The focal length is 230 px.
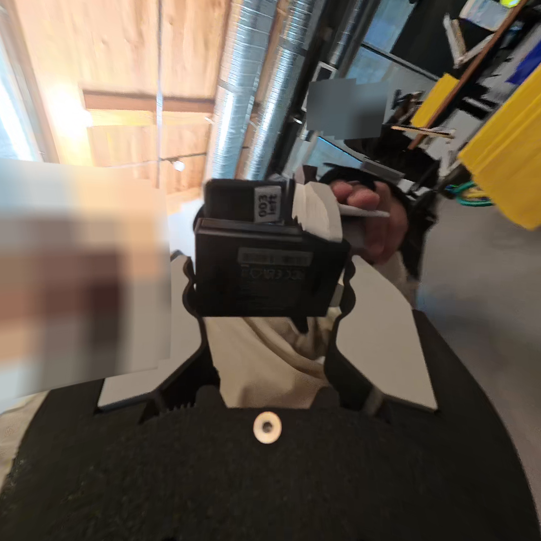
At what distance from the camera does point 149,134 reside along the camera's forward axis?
2747mm

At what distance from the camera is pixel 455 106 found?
1421 millimetres

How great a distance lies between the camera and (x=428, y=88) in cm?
374.9

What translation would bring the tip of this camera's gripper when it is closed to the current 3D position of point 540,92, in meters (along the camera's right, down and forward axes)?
(0.349, -0.220, 0.149)

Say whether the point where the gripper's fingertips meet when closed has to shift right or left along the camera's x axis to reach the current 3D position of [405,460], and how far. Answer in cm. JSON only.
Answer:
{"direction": "right", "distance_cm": 2.7}

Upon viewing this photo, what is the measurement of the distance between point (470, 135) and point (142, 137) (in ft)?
10.25

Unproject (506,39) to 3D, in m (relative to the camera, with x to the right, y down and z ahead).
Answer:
(1.336, -1.305, 1.283)

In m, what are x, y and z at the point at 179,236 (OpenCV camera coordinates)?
(-1.386, -0.512, 3.451)

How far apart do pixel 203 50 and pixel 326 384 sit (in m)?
3.65

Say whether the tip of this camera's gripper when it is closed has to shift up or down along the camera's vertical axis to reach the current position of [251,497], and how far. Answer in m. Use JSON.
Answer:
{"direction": "down", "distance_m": 0.050}

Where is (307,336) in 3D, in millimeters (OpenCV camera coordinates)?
(65, 116, 399)

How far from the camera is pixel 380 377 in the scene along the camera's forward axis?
0.06 m

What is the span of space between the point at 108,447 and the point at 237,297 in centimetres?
8.3

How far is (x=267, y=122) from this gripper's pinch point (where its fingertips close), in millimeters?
3785

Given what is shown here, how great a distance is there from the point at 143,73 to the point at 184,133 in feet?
2.62

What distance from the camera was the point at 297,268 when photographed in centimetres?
12.1

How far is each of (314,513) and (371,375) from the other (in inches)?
1.38

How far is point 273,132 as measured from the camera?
3.47m

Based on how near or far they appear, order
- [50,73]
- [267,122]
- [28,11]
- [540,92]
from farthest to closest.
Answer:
[267,122] → [50,73] → [28,11] → [540,92]

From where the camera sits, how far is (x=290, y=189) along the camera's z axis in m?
0.19

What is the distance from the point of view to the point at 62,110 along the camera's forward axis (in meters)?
1.59

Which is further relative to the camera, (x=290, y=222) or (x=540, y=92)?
(x=540, y=92)

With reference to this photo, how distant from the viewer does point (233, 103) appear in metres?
2.64

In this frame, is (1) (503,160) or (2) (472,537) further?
(1) (503,160)

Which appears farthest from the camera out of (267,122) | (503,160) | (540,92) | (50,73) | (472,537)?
(267,122)

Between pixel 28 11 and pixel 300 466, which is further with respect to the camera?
pixel 28 11

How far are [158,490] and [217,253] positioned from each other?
90mm
